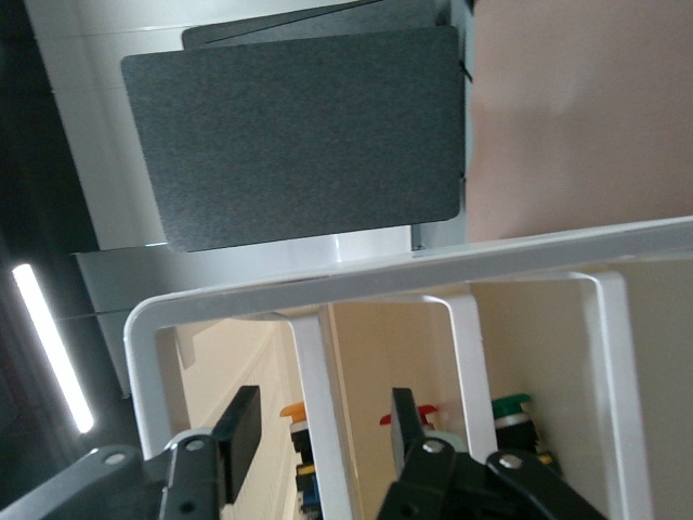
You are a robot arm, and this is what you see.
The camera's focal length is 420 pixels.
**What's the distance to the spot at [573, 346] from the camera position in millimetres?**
about 220 millimeters

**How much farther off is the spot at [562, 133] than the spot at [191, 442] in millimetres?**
about 244 millimeters

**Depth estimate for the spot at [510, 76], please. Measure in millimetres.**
about 442 millimeters

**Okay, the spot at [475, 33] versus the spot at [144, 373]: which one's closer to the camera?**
the spot at [144, 373]

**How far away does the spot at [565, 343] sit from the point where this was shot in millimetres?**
about 227 millimeters

